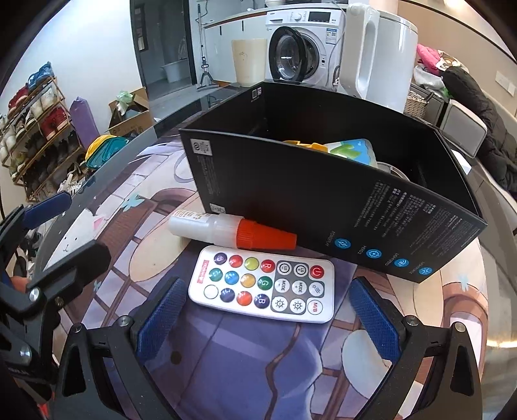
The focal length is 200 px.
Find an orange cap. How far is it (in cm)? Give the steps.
Position in the image: (265, 235)
Endpoints: (236, 232), (295, 242)
Size in pixels = sqrt((295 - 236)**2 + (242 - 232)**2) = 60 px
True size ~ 3.5 cm
Distance from the camera = focal length * true size / size in pixels = 200 * 3.5 / 60 = 11.7 cm
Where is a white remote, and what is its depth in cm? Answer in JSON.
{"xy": [263, 284], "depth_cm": 11.0}
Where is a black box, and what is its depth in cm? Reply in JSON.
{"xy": [323, 206], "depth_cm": 9.6}
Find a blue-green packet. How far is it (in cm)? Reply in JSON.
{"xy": [353, 151], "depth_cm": 14.8}
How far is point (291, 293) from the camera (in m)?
0.107
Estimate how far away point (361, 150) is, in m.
0.146
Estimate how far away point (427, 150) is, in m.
0.126
